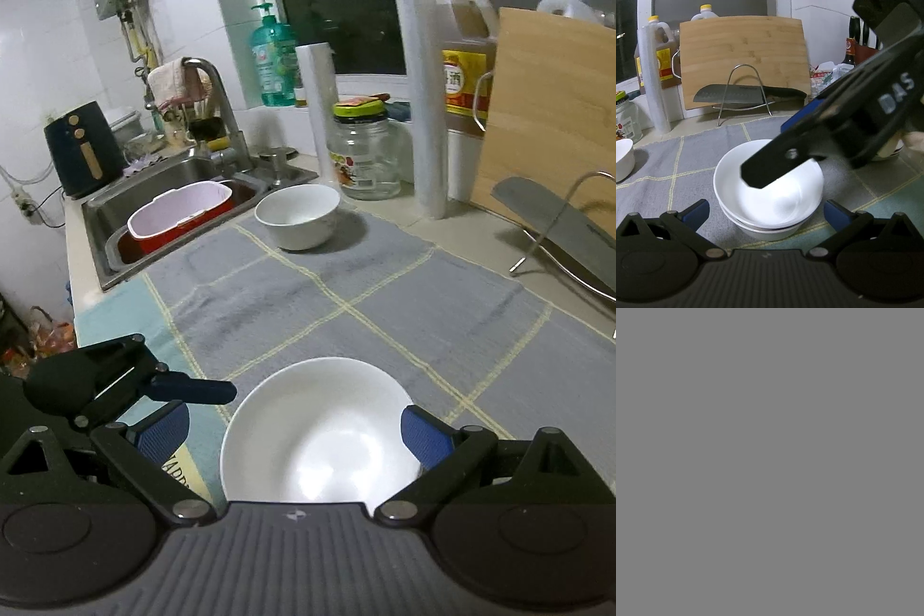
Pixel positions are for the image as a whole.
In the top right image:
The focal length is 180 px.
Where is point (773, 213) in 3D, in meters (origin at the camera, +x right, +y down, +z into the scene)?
(0.004, 0.062, 0.178)

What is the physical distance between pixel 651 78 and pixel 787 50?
1.203ft

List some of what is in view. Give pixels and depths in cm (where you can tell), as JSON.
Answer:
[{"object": "wire rack", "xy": [726, 91]}, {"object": "glass jar", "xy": [620, 118]}, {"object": "bamboo cutting board", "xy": [745, 59], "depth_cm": 40.7}, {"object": "grey checked cloth", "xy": [657, 170], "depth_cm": 28.3}]

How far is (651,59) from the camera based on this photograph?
305mm

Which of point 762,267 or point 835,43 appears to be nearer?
point 762,267

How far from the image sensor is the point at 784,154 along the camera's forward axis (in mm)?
82

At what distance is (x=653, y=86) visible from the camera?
1.114 feet

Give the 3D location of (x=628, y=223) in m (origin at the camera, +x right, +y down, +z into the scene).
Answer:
(-0.075, 0.036, 0.065)

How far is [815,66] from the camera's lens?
1.790 feet

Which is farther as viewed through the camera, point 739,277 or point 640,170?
point 640,170

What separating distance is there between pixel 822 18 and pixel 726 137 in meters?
0.520

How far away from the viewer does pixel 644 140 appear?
1.288ft

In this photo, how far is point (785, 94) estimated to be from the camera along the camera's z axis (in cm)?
44.4

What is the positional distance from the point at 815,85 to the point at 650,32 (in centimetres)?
48.8

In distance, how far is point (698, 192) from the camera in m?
0.246

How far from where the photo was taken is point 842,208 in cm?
11.3

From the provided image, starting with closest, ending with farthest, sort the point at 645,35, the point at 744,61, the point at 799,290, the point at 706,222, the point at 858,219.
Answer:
the point at 799,290, the point at 858,219, the point at 706,222, the point at 645,35, the point at 744,61

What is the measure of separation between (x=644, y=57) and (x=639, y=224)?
41.2 centimetres
